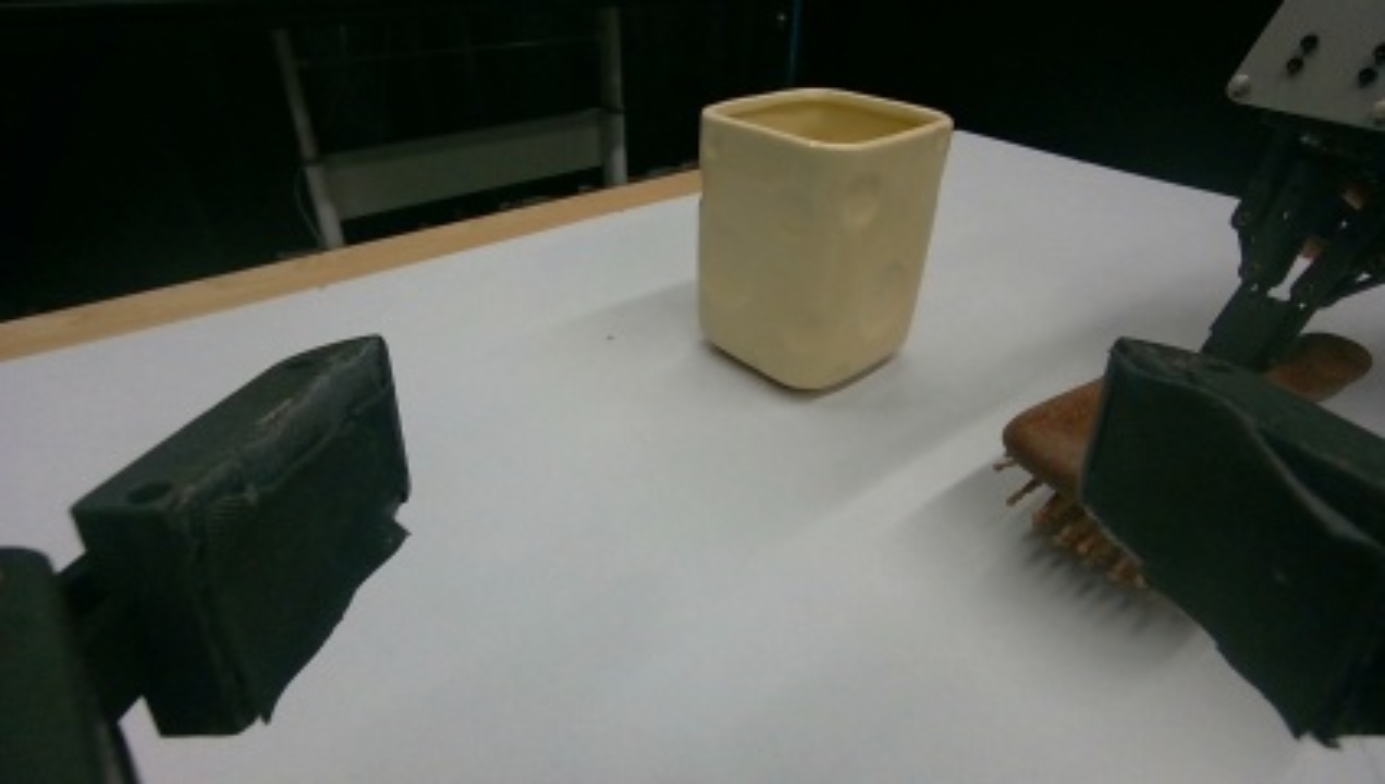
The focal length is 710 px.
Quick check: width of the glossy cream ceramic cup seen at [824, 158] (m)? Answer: Approximately 0.097 meters.
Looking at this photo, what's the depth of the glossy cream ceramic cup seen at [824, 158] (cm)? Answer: Approximately 24.8 centimeters.
